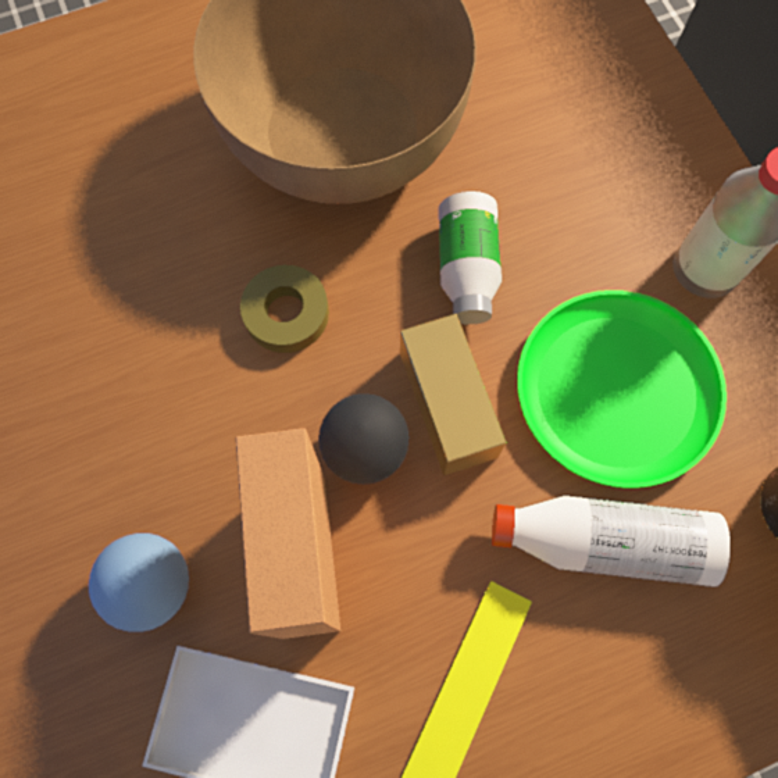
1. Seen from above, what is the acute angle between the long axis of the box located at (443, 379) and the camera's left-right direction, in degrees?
72
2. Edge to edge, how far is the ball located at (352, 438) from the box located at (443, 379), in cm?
1.8
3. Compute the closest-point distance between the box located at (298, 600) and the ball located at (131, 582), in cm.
5.9
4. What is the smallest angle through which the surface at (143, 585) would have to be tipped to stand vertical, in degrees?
66
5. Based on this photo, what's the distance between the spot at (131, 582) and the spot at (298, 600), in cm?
14.6
